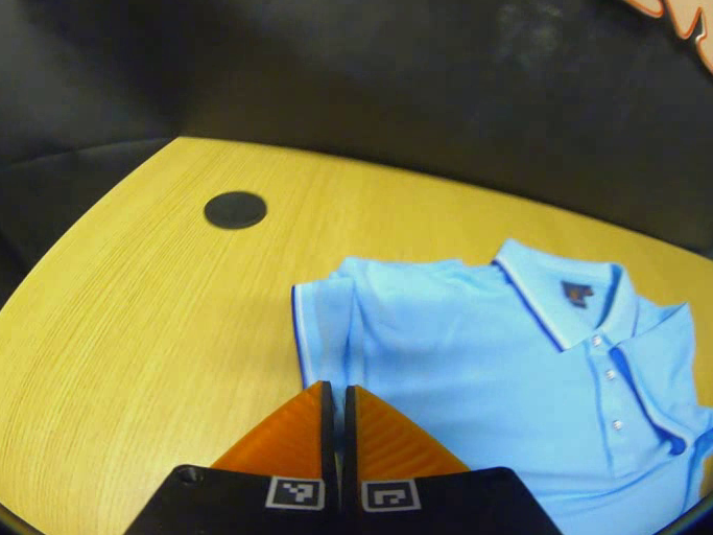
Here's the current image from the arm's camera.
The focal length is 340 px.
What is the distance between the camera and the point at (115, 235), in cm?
20.6 cm
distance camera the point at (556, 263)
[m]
0.276 m
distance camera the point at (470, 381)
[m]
0.183 m
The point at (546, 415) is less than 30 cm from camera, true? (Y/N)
Y
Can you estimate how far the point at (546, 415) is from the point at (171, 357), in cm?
22.4 cm
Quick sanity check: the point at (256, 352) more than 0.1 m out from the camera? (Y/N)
Y
